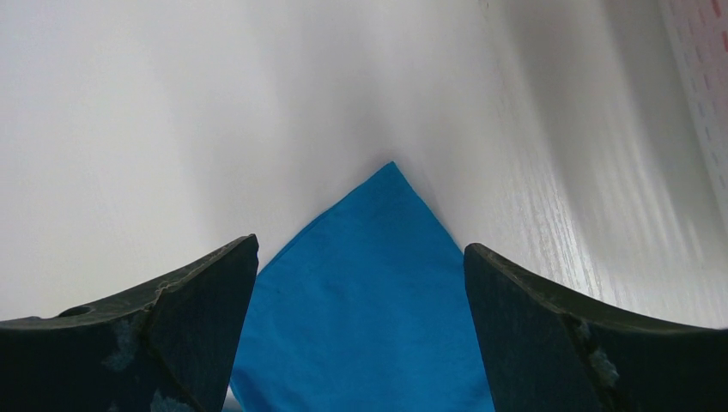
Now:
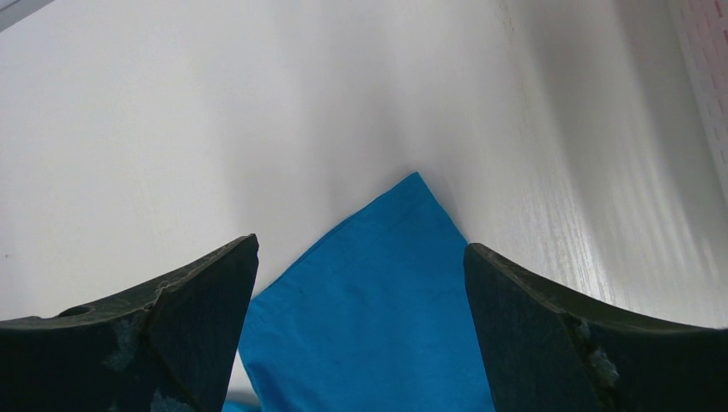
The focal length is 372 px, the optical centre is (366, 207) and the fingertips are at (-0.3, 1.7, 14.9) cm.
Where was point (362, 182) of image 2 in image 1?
[336, 174]
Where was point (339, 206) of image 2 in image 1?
[313, 201]
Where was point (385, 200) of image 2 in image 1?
[361, 193]
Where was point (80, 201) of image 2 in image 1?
[37, 203]
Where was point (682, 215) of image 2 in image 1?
[667, 197]
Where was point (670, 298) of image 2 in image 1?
[655, 281]
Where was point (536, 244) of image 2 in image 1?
[519, 231]
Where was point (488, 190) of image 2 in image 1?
[467, 178]
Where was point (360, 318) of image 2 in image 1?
[341, 317]
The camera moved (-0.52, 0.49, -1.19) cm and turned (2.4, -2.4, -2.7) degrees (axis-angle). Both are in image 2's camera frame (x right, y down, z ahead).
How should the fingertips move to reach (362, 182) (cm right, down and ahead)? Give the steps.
In image 1: (336, 174)
Lens distortion: small
Without the rotation = (336, 174) rotated by (-2.4, 2.4, 2.7) degrees = (353, 189)
Parallax in x = 353 - 362 = -9 px, too small to triangulate
Estimated depth: about 22.7 cm
Right of the camera = (x - centre x) * depth / focal length = (362 - 366) * 22.7 / 372 = -0.2 cm
Down from the camera = (y - centre y) * depth / focal length = (182 - 207) * 22.7 / 372 = -1.5 cm
From the fingertips = (right, down, depth) - fingertips = (-0.2, -1.5, 22.7) - (-0.3, 1.7, 14.9) = (0.1, -3.2, 7.8) cm
Between the fingers? no
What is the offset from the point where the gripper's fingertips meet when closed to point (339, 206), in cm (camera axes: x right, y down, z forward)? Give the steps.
In image 1: (313, 201)
Lens distortion: small
Without the rotation = (313, 201) rotated by (-2.4, 2.4, 2.7) degrees = (329, 214)
Parallax in x = 329 - 339 = -10 px
Pixels from centre = 329 - 366 = -37 px
Depth = (focal length * move right - pixels from centre * move ahead) / parallax = (372 * (-0.52) - (-37) * (-1.19)) / (-10) = (-193.44 - 44.03) / (-10) = -237.47 / (-10) = 23.7 cm
Right of the camera = (x - centre x) * depth / focal length = (339 - 366) * 23.7 / 372 = -1.7 cm
Down from the camera = (y - centre y) * depth / focal length = (206 - 207) * 23.7 / 372 = -0.1 cm
From the fingertips = (right, down, depth) - fingertips = (-1.7, -0.1, 23.7) - (-0.3, 1.7, 14.9) = (-1.4, -1.8, 8.8) cm
Between the fingers? no
